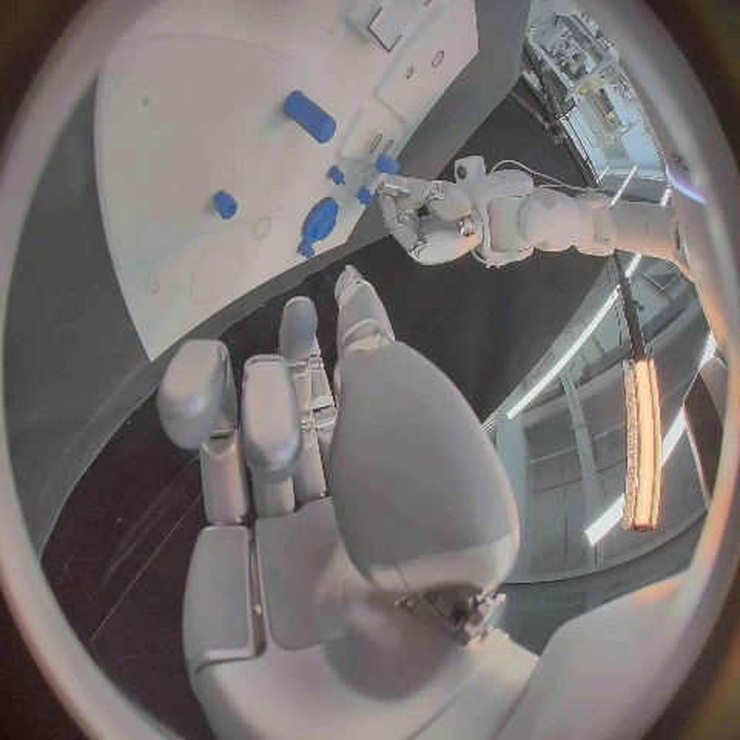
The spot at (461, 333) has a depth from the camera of 109 cm.
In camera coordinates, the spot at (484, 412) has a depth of 121 cm.
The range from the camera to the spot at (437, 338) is 114 cm.
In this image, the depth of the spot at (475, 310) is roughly 103 cm.
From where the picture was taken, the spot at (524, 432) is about 216 cm away.
